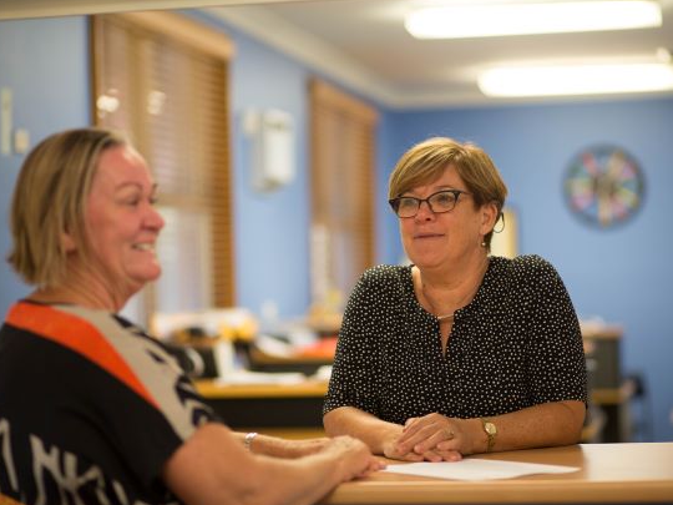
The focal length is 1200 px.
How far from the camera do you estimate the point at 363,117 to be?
32.4 feet

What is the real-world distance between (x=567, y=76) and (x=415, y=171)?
6574 millimetres

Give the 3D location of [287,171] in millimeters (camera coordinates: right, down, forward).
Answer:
(-304, -501, 7448)

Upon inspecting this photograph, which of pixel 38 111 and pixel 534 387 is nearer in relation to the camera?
pixel 534 387

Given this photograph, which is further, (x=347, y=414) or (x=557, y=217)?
(x=557, y=217)

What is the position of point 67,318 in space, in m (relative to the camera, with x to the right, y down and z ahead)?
(-0.38, 0.09, 1.70)

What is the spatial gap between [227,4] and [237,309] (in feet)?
14.1

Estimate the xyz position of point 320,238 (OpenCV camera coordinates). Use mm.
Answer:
(-112, -99, 8691)

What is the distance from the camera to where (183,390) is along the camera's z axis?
172 centimetres

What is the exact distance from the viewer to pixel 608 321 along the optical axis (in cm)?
1056

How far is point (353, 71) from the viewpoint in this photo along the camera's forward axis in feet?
30.9

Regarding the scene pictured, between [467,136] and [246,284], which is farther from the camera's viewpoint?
[467,136]

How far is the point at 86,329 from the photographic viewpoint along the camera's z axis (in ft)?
5.56

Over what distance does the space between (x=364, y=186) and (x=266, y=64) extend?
8.68 feet

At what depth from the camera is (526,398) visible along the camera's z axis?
2.53 meters

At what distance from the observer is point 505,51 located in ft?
28.7

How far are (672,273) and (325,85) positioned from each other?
12.2ft

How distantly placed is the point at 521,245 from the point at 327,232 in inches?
104

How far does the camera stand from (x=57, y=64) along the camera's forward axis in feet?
15.6

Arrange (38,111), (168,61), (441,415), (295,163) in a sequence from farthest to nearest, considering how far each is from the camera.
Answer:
(295,163) → (168,61) → (38,111) → (441,415)

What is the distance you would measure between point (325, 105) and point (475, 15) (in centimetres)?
217

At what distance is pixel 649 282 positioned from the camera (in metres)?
10.5

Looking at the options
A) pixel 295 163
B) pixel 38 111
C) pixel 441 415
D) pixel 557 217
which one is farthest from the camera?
pixel 557 217
